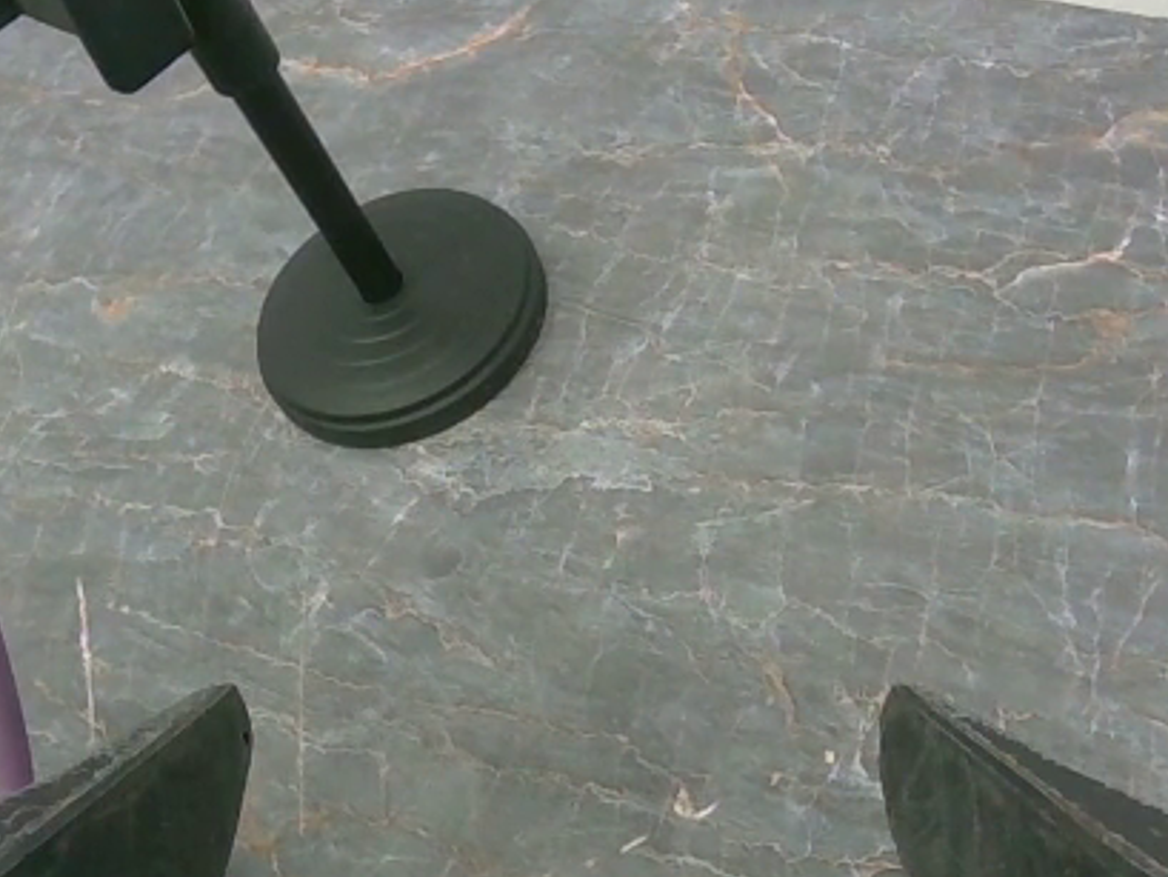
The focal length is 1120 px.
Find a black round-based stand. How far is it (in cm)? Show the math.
Location: (364, 372)
Edge pixels: (275, 397), (529, 242)
Apparent size = √((529 − 275)² + (397 − 242)²) = 298 px
Real size ≈ 10.8 cm
Depth = focal length × real size / apparent size = 1120 × 10.8 / 298 = 40.6 cm
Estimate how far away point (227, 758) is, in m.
0.144
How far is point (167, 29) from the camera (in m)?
0.264
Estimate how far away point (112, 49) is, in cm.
25.7
